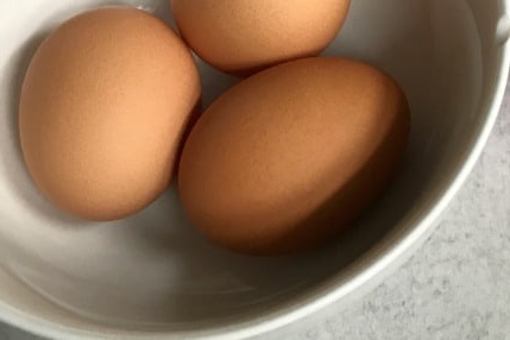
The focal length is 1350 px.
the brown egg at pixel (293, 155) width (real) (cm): 3.9
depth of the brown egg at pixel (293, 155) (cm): 29.1
